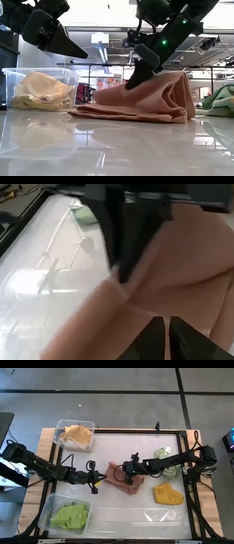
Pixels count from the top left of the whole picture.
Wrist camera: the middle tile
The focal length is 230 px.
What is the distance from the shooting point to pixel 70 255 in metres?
0.422

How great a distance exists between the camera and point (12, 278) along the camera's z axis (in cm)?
43.1

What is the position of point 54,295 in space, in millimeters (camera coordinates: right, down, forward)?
(-91, 35, 359)

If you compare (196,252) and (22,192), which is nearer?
(196,252)

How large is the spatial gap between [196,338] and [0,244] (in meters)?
0.525

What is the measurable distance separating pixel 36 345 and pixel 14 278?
0.560 ft

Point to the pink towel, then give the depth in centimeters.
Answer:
[196, 270], 25.4 centimeters

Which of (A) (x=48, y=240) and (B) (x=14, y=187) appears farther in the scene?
(B) (x=14, y=187)

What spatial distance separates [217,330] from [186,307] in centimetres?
4.3

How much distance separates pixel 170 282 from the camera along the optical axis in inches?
10.31

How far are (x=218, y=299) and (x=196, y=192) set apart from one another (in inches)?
5.30

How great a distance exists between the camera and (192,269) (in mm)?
253

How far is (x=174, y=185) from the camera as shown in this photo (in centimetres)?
18.0

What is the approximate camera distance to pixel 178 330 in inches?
3.33

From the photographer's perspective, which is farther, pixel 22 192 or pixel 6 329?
pixel 22 192

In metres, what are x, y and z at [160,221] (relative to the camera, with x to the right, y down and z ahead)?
(0.038, -0.043, 0.200)

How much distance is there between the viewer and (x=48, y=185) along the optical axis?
0.737 ft

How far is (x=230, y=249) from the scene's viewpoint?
250 millimetres
